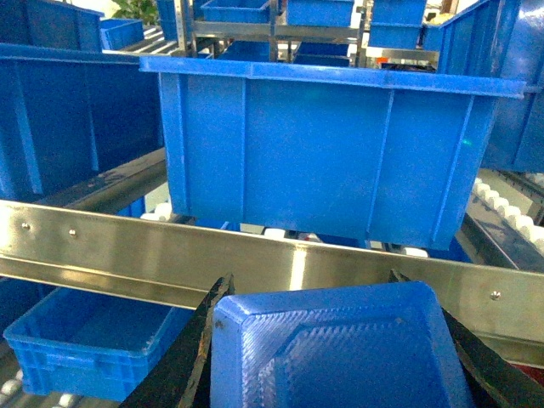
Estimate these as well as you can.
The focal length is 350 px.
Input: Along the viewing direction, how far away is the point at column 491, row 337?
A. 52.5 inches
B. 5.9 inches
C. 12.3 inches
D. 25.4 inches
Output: C. 12.3 inches
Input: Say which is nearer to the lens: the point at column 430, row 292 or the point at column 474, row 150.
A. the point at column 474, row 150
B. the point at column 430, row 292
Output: B. the point at column 430, row 292
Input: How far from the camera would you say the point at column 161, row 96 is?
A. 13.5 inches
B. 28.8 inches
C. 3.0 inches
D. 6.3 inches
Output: A. 13.5 inches
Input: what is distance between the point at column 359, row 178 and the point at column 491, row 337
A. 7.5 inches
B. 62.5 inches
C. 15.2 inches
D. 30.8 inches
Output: A. 7.5 inches
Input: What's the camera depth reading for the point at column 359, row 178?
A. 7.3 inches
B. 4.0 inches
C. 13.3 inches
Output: C. 13.3 inches
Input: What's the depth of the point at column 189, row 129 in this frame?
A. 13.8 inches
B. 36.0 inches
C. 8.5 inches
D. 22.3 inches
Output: A. 13.8 inches
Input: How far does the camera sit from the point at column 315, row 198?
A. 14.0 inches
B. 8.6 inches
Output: A. 14.0 inches
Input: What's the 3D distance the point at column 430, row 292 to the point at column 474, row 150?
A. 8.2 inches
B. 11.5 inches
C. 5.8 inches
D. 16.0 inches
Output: B. 11.5 inches
